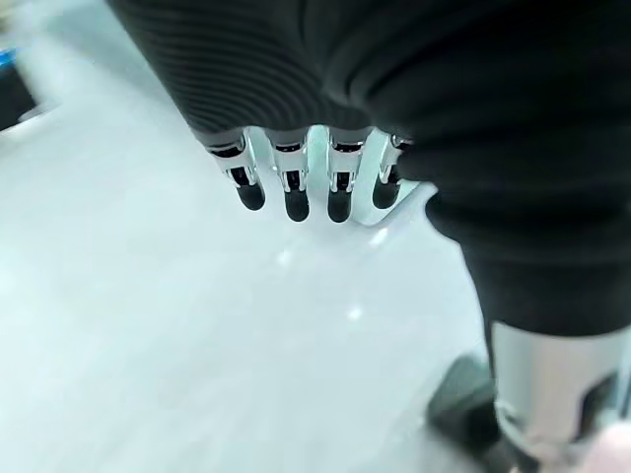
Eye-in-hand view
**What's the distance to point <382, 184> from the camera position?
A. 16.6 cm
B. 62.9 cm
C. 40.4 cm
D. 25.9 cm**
A.

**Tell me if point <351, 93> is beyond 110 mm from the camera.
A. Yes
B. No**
B.

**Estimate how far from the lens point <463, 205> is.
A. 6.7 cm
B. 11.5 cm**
A.

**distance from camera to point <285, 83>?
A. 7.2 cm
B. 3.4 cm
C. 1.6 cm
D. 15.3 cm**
A.

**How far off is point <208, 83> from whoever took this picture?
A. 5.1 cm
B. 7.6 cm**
B.

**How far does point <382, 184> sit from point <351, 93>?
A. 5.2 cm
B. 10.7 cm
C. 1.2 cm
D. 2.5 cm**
B.

